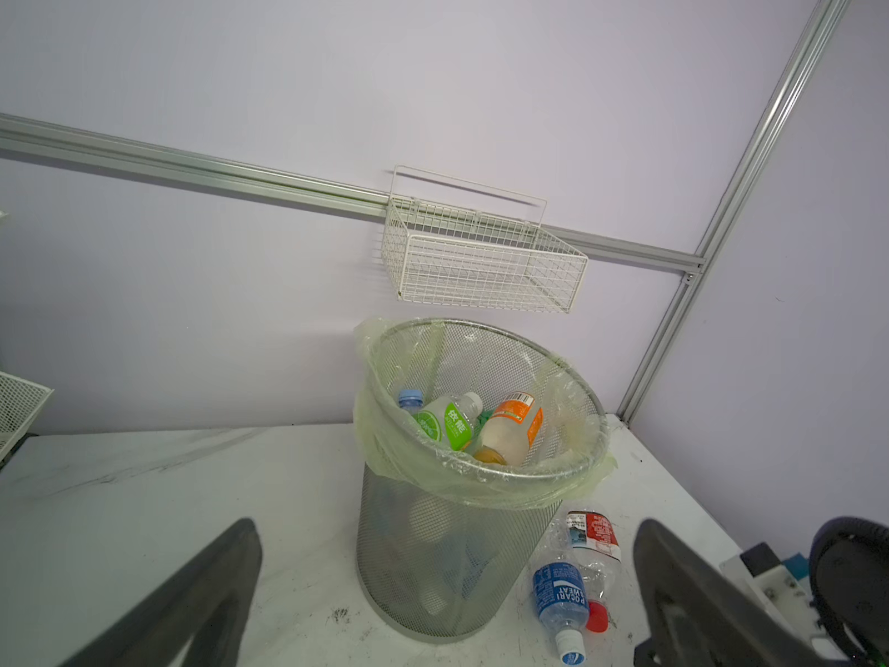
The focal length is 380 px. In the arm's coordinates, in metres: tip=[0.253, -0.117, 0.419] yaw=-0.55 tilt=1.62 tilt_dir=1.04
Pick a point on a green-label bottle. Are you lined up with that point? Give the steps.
Green-label bottle: pixel (447, 428)
Where the gripper would land if lowered straight down: below the image
Offset right in the image ≈ 0.035 m
Offset up in the image ≈ 0.269 m
Image right, in the arm's axes = (cos(yaw), sin(yaw)) = (cos(-0.55), sin(-0.55)) = (0.853, -0.523)
Image up, in the arm's axes = (-sin(yaw), cos(yaw)) = (0.523, 0.853)
Move = offset right * image right + offset up * image up = 0.035 * (0.853, -0.523) + 0.269 * (0.523, 0.853) = (0.171, 0.211) m
Goal = tip + move = (0.253, -0.117) + (0.171, 0.211) = (0.424, 0.094) m
Length of the move = sqrt(0.171^2 + 0.211^2) = 0.272 m
Lined up (within 0.02 m)? 0.272 >= 0.02, so no
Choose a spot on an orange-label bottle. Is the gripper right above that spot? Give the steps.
Orange-label bottle: pixel (515, 426)
Where the gripper would land if lowered straight down: below the image
Offset right in the image ≈ 0.112 m
Offset up in the image ≈ 0.284 m
Image right, in the arm's axes = (cos(yaw), sin(yaw)) = (cos(-0.55), sin(-0.55)) = (0.853, -0.523)
Image up, in the arm's axes = (-sin(yaw), cos(yaw)) = (0.523, 0.853)
Move = offset right * image right + offset up * image up = 0.112 * (0.853, -0.523) + 0.284 * (0.523, 0.853) = (0.244, 0.184) m
Goal = tip + move = (0.253, -0.117) + (0.244, 0.184) = (0.497, 0.067) m
Length of the move = sqrt(0.244^2 + 0.184^2) = 0.306 m
Lined up (within 0.02 m)? 0.306 >= 0.02, so no
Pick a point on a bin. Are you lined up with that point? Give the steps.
Bin: pixel (434, 570)
Where the gripper would land if lowered straight down: below the image
Offset right in the image ≈ 0.049 m
Offset up in the image ≈ 0.194 m
Image right, in the arm's axes = (cos(yaw), sin(yaw)) = (cos(-0.55), sin(-0.55)) = (0.853, -0.523)
Image up, in the arm's axes = (-sin(yaw), cos(yaw)) = (0.523, 0.853)
Move = offset right * image right + offset up * image up = 0.049 * (0.853, -0.523) + 0.194 * (0.523, 0.853) = (0.143, 0.140) m
Goal = tip + move = (0.253, -0.117) + (0.143, 0.140) = (0.396, 0.023) m
Length of the move = sqrt(0.143^2 + 0.140^2) = 0.200 m
Lined up (within 0.02 m)? 0.200 >= 0.02, so no
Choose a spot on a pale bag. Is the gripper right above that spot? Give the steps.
Pale bag: pixel (384, 438)
Where the gripper would land if lowered straight down: below the image
Offset right in the image ≈ -0.028 m
Offset up in the image ≈ 0.203 m
Image right, in the arm's axes = (cos(yaw), sin(yaw)) = (cos(-0.55), sin(-0.55)) = (0.853, -0.523)
Image up, in the arm's axes = (-sin(yaw), cos(yaw)) = (0.523, 0.853)
Move = offset right * image right + offset up * image up = -0.028 * (0.853, -0.523) + 0.203 * (0.523, 0.853) = (0.082, 0.188) m
Goal = tip + move = (0.253, -0.117) + (0.082, 0.188) = (0.335, 0.071) m
Length of the move = sqrt(0.082^2 + 0.188^2) = 0.205 m
Lined up (within 0.02 m)? 0.205 >= 0.02, so no
